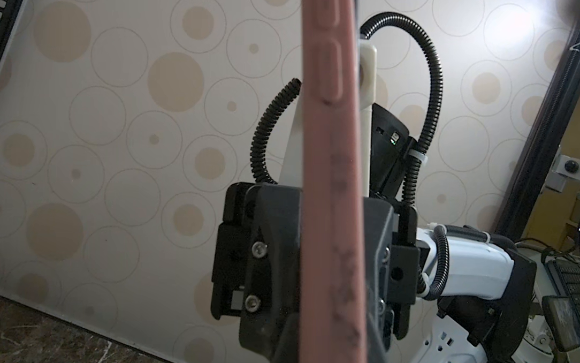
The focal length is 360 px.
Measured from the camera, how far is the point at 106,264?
0.759 m

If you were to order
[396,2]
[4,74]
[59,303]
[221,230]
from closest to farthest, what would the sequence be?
[221,230] → [396,2] → [4,74] → [59,303]

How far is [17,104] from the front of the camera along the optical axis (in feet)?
2.342

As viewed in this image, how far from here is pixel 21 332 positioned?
2.135 ft

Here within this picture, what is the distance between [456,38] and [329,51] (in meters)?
0.717

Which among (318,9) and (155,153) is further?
(155,153)

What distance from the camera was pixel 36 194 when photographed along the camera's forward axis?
2.432ft

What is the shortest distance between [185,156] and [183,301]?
0.267 meters

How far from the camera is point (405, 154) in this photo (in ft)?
0.855

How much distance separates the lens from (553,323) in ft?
2.022

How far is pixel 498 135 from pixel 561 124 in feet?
0.383

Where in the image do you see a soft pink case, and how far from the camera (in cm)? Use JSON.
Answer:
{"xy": [325, 138], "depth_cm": 6.4}

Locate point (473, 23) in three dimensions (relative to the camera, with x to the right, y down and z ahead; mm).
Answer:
(367, -294, 651)

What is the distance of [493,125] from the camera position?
68.3 cm

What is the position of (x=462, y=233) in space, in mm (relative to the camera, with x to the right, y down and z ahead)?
(210, 58, 431)

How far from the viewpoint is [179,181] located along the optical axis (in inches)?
28.56

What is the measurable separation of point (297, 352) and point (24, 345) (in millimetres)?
716

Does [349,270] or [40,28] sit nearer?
[349,270]
